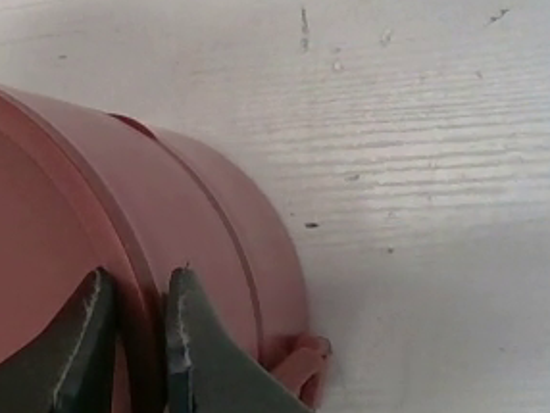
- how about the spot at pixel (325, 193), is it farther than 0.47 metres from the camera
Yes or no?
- No
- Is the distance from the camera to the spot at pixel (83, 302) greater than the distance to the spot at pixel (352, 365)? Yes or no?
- No
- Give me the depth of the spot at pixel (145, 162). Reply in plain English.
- Looking through the camera, the spot at pixel (145, 162) is about 0.172 metres away.
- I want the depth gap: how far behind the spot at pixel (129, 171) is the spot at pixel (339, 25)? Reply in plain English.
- Subtracting the depth of the spot at pixel (129, 171) from that of the spot at pixel (339, 25) gives 0.109 metres.
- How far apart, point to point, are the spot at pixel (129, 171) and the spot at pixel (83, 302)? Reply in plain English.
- A straight line from the spot at pixel (129, 171) to the spot at pixel (83, 302) would be 0.045 metres long.
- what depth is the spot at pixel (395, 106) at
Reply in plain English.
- The spot at pixel (395, 106) has a depth from the camera of 0.263 metres.
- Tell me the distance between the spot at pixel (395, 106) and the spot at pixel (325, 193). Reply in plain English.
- The vector from the spot at pixel (395, 106) to the spot at pixel (325, 193) has a length of 0.037 metres.
